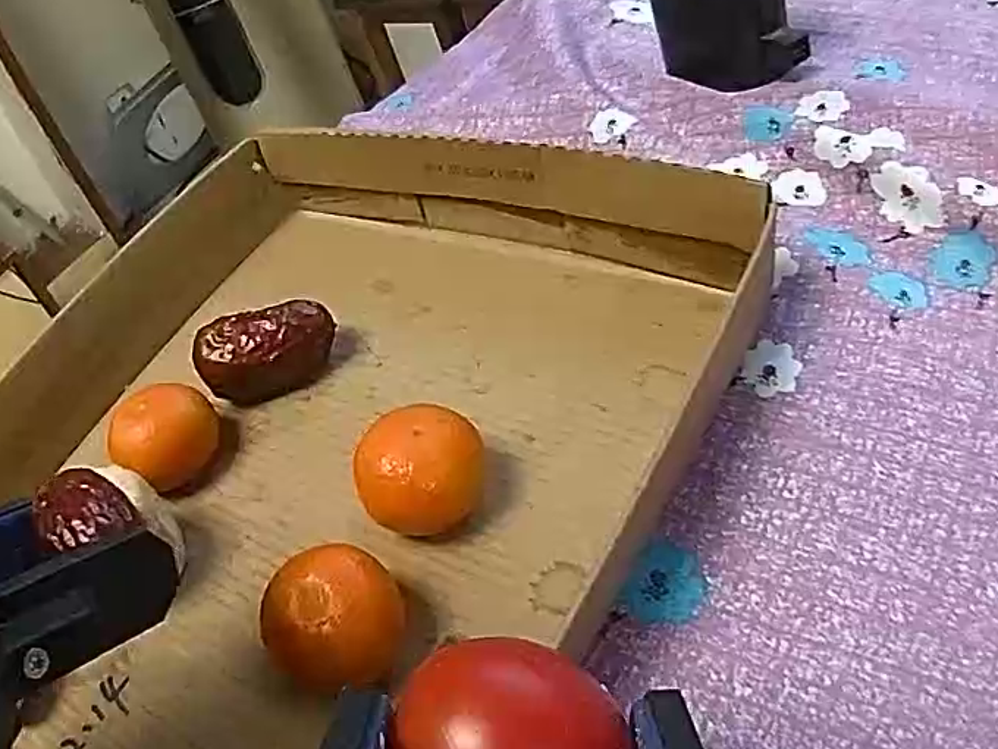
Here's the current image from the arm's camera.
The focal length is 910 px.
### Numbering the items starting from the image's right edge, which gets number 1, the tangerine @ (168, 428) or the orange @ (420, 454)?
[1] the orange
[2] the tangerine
[1] the orange

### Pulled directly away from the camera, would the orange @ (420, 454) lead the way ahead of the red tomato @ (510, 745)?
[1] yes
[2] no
[1] yes

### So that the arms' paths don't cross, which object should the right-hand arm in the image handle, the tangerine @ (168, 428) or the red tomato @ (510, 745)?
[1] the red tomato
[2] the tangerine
[1] the red tomato

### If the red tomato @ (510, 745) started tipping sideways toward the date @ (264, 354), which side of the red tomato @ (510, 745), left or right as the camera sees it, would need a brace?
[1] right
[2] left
[2] left

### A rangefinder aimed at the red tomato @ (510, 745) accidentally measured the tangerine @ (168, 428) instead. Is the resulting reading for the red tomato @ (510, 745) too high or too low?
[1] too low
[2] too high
[2] too high

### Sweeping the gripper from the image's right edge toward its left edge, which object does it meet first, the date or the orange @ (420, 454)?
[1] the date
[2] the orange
[2] the orange

